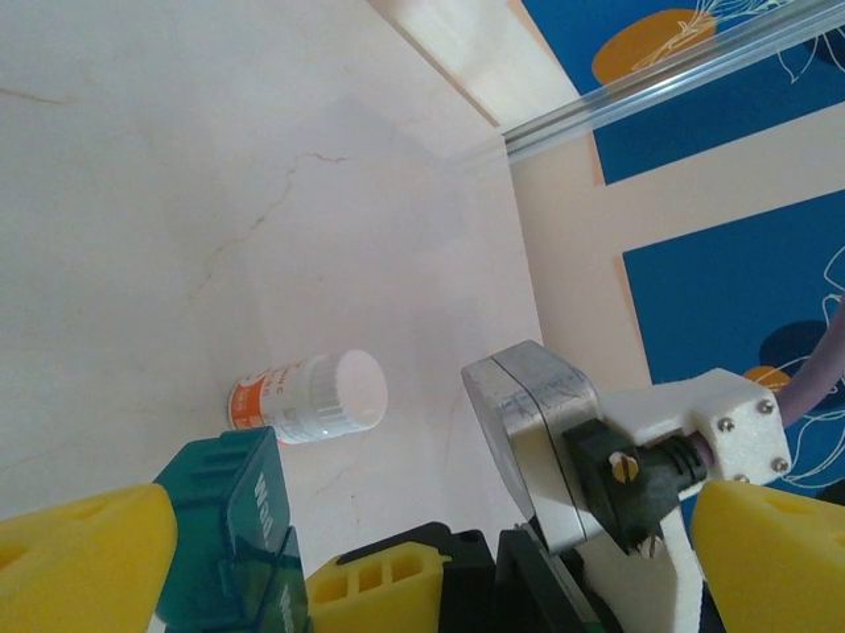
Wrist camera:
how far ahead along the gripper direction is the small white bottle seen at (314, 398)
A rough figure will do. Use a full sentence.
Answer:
The axial distance from the jaws to the small white bottle seen at (314, 398) is 14 centimetres.
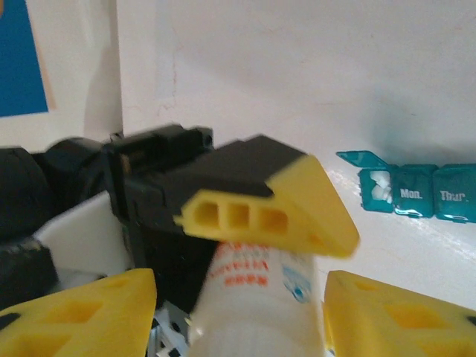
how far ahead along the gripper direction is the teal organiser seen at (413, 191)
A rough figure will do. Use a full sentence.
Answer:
The axial distance from the jaws to the teal organiser seen at (413, 191) is 13 centimetres.
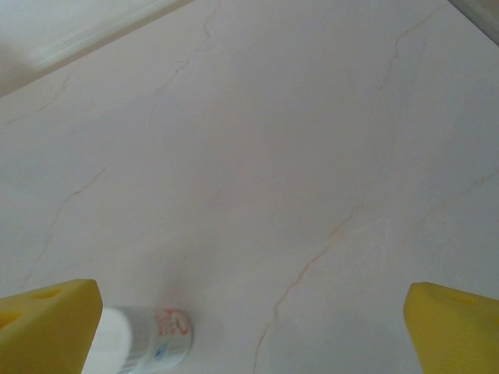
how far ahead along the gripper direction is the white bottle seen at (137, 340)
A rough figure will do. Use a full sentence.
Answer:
The axial distance from the jaws to the white bottle seen at (137, 340) is 5 centimetres.
